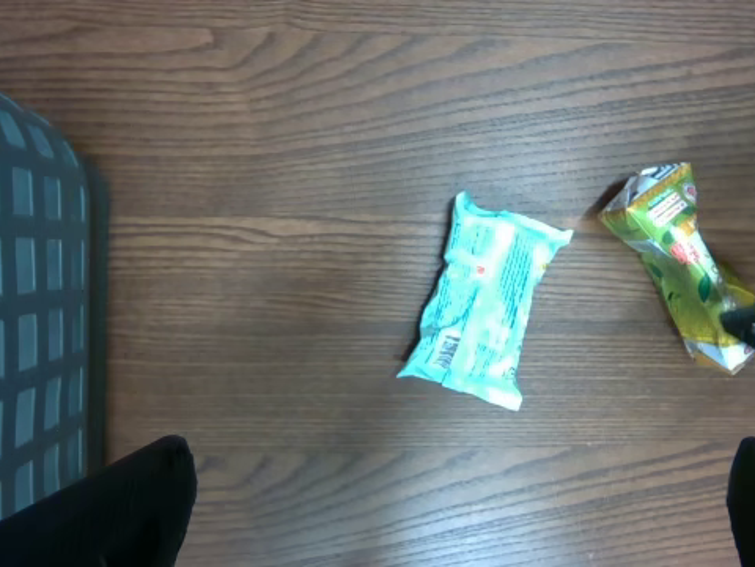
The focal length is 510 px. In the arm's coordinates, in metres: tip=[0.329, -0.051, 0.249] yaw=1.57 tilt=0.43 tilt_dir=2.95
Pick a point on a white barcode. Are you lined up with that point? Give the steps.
White barcode: pixel (449, 340)
Where the gripper would land: (418, 324)
Offset right in the image ≈ 0.019 m
Offset up in the image ≈ -0.009 m
Image right, in the arm's axes = (cos(yaw), sin(yaw)) = (cos(1.57), sin(1.57)) = (0.001, 1.000)
Image up, in the arm's axes = (-sin(yaw), cos(yaw)) = (-1.000, 0.001)
Move = offset right × image right + offset up × image up = 0.019 × (0.001, 1.000) + (-0.009) × (-1.000, 0.001) = (0.009, 0.019) m
Goal = tip + move = (0.329, -0.051) + (0.009, 0.019) = (0.338, -0.032) m
Length of the move = √(0.009² + 0.019²) = 0.021 m
Lined up (within 0.02 m)? 0.021 ≥ 0.02, so no
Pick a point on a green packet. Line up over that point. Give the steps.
Green packet: pixel (648, 214)
Where the gripper would land: (418, 324)
Offset right in the image ≈ 0.132 m
Offset up in the image ≈ 0.069 m
Image right, in the arm's axes = (cos(yaw), sin(yaw)) = (cos(1.57), sin(1.57)) = (0.001, 1.000)
Image up, in the arm's axes = (-sin(yaw), cos(yaw)) = (-1.000, 0.001)
Move = offset right × image right + offset up × image up = 0.132 × (0.001, 1.000) + 0.069 × (-1.000, 0.001) = (-0.069, 0.132) m
Goal = tip + move = (0.329, -0.051) + (-0.069, 0.132) = (0.260, 0.081) m
Length of the move = √((-0.069)² + 0.132²) = 0.149 m
Lined up to begin with (within 0.02 m)? 0.149 ≥ 0.02, so no
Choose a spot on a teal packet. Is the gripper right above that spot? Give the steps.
Teal packet: pixel (502, 249)
Where the gripper would land: (418, 324)
Offset right in the image ≈ 0.053 m
Offset up in the image ≈ 0.050 m
Image right, in the arm's axes = (cos(yaw), sin(yaw)) = (cos(1.57), sin(1.57)) = (0.001, 1.000)
Image up, in the arm's axes = (-sin(yaw), cos(yaw)) = (-1.000, 0.001)
Move = offset right × image right + offset up × image up = 0.053 × (0.001, 1.000) + 0.050 × (-1.000, 0.001) = (-0.050, 0.053) m
Goal = tip + move = (0.329, -0.051) + (-0.050, 0.053) = (0.279, 0.002) m
Length of the move = √((-0.050)² + 0.053²) = 0.073 m
Lined up (within 0.02 m)? 0.073 ≥ 0.02, so no
